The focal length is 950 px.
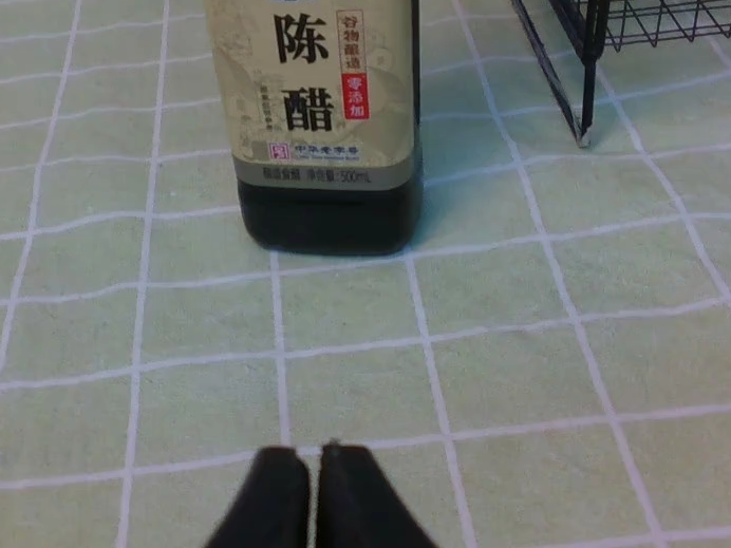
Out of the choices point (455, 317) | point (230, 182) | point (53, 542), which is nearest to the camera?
point (53, 542)

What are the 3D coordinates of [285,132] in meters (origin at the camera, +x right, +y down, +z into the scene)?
(-0.026, -0.046, 0.309)

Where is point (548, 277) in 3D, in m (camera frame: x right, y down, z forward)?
(0.062, 0.001, 0.331)

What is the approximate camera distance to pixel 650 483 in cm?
27.2

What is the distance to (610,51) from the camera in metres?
0.426

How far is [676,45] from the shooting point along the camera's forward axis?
0.426 m

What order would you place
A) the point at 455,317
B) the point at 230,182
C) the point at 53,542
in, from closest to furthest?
the point at 53,542 < the point at 455,317 < the point at 230,182

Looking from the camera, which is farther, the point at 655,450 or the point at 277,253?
the point at 277,253

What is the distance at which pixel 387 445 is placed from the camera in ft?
0.932

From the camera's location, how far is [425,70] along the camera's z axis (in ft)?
1.402

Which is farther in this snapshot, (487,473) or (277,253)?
(277,253)

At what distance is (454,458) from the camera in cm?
28.0

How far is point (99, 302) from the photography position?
13.15 inches

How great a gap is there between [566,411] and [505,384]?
2.0 centimetres

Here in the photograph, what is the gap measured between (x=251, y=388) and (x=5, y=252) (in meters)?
0.123

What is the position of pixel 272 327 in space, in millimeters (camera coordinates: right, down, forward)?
(-32, 18, 321)

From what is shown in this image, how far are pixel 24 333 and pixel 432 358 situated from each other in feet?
0.462

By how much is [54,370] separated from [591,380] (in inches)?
6.80

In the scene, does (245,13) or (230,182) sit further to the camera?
(230,182)

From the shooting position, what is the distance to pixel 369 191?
321 millimetres

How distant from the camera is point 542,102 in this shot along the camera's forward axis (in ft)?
1.321

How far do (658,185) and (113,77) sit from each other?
0.247 meters
